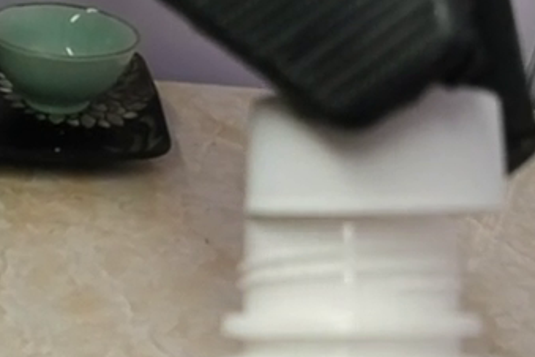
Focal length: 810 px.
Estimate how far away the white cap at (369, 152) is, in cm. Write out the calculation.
Physical size ≈ 2.7 cm
Opposite edges: (248, 156), (502, 149)
Apparent size = √((502 - 248)² + (156 - 149)²) = 254 px
Depth = focal length × physical size / apparent size = 810 × 2.7 / 254 = 8.6 cm
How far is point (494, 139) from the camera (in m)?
0.08
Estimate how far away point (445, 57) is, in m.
0.07
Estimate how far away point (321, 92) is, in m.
0.07
